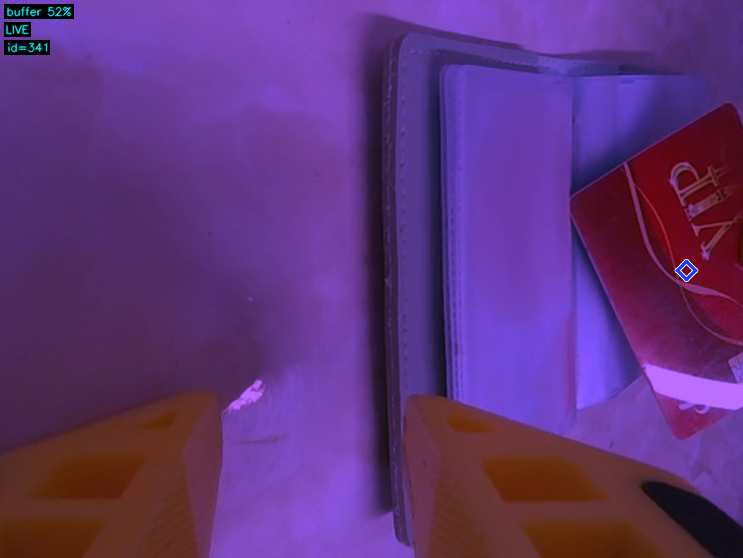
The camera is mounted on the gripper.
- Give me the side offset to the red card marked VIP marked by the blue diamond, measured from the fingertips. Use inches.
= 4.1 right
